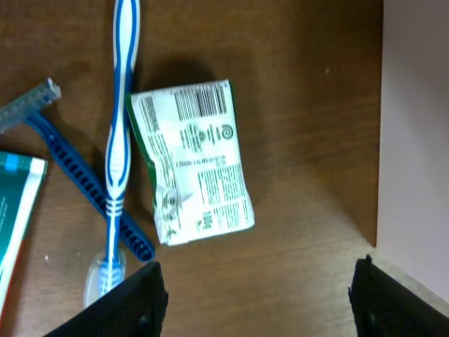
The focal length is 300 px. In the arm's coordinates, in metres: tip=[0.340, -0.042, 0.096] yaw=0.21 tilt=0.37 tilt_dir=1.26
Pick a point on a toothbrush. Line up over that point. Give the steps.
Toothbrush: at (125, 24)
Spot straight below the gripper: (233, 210)
Gap right in the image ~ -0.057 m
Gap up in the image ~ 0.101 m
Image right, in the arm's axes = (cos(yaw), sin(yaw)) = (cos(0.21), sin(0.21)) = (0.978, 0.208)
Image up, in the arm's axes = (-sin(yaw), cos(yaw)) = (-0.208, 0.978)
Move = gap right * image right + gap up * image up = -0.057 * (0.978, 0.208) + 0.101 * (-0.208, 0.978) = (-0.077, 0.087) m
Goal = tip + move = (0.340, -0.042) + (-0.077, 0.087) = (0.263, 0.045) m
Length of the move = sqrt((-0.077)**2 + 0.087**2) = 0.116 m
Already lined up (within 0.02 m)? 0.116 >= 0.02, so no
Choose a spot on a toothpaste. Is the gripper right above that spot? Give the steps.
Toothpaste: at (7, 173)
Spot straight below the gripper: (233, 210)
Gap right in the image ~ -0.122 m
Gap up in the image ~ 0.020 m
Image right, in the arm's axes = (cos(yaw), sin(yaw)) = (cos(0.21), sin(0.21)) = (0.978, 0.208)
Image up, in the arm's axes = (-sin(yaw), cos(yaw)) = (-0.208, 0.978)
Move = gap right * image right + gap up * image up = -0.122 * (0.978, 0.208) + 0.020 * (-0.208, 0.978) = (-0.123, -0.006) m
Goal = tip + move = (0.340, -0.042) + (-0.123, -0.006) = (0.217, -0.048) m
Length of the move = sqrt((-0.123)**2 + (-0.006)**2) = 0.123 m
Lined up (within 0.02 m)? 0.123 >= 0.02, so no
